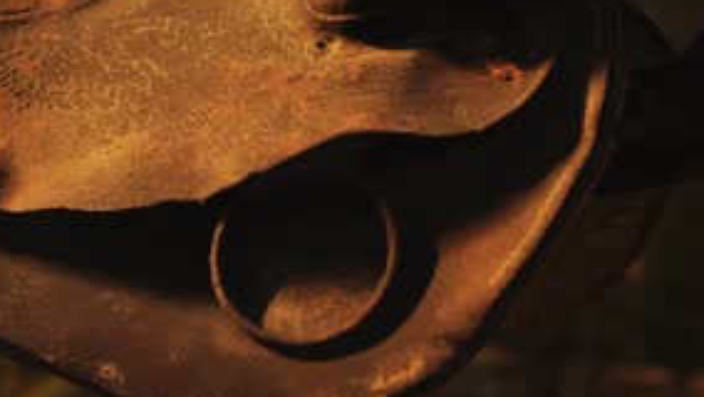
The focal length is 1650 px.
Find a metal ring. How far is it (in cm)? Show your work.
Location: (303, 266)
Opposite edges: (211, 279), (395, 251)
Apparent size = sqrt((395 - 211)^2 + (279 - 251)^2) = 186 px
Real size ≈ 8.8 cm
Depth = focal length * real size / apparent size = 1650 * 8.8 / 186 = 78.1 cm
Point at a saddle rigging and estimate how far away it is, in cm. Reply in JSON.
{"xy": [135, 98], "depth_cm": 83.9}
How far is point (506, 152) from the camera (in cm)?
75.1
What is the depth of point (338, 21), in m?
0.812
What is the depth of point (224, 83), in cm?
81.9
